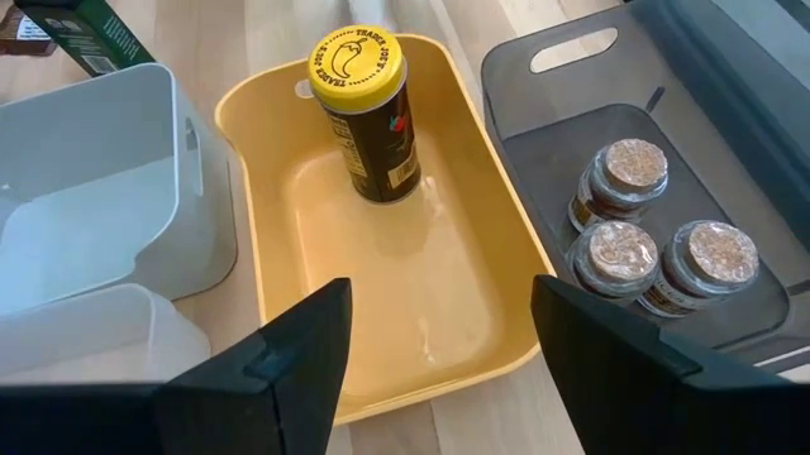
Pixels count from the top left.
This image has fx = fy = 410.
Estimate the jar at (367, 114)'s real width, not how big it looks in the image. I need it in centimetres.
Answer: 4.5 centimetres
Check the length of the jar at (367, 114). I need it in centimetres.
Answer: 11.3 centimetres
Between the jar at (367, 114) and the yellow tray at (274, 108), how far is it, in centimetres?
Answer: 9.2 centimetres
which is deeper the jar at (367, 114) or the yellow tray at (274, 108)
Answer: the yellow tray
